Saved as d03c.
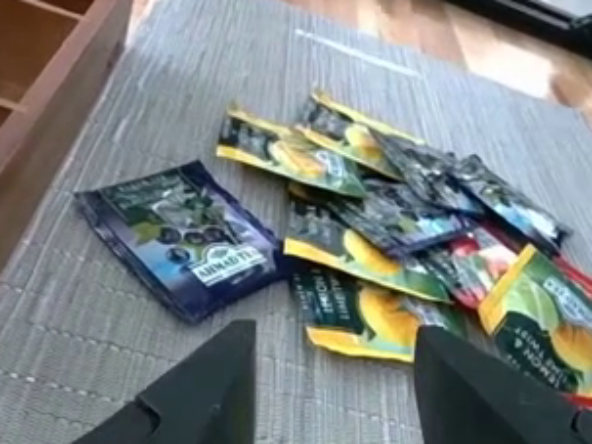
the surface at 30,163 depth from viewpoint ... 220 millimeters
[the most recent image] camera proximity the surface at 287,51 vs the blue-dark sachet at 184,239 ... The blue-dark sachet at 184,239
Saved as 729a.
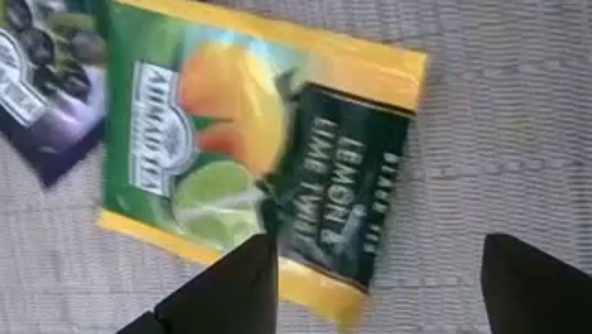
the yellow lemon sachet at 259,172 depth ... 135 millimeters
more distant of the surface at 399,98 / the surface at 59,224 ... The surface at 59,224
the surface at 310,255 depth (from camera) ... 134 millimeters
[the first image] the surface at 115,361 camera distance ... 212 millimeters
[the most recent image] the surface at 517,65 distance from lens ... 115 millimeters
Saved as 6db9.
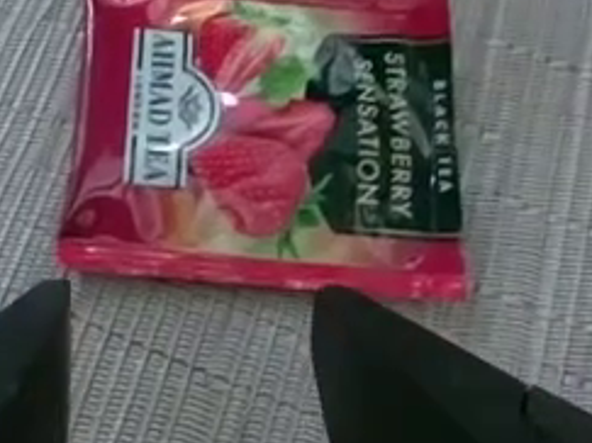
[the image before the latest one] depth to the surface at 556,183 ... 115 millimeters
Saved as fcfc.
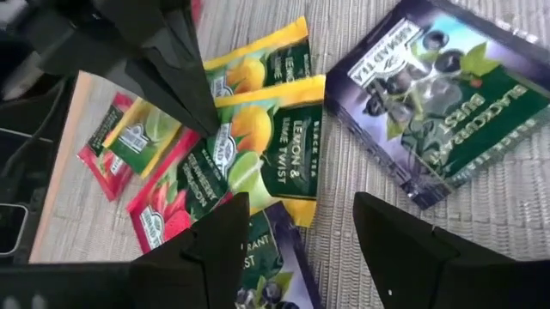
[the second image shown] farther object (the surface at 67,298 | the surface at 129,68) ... The surface at 67,298
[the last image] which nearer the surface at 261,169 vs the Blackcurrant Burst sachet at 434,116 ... The Blackcurrant Burst sachet at 434,116
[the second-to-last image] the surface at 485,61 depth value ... 186 millimeters
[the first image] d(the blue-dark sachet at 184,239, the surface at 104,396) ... 81 millimeters
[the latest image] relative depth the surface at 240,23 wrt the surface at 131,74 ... 41 millimeters
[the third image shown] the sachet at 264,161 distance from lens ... 160 millimeters
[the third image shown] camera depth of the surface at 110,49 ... 158 millimeters
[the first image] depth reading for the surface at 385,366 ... 252 millimeters
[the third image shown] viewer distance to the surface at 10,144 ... 149 millimeters
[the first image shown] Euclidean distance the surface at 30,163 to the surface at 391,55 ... 347 millimeters
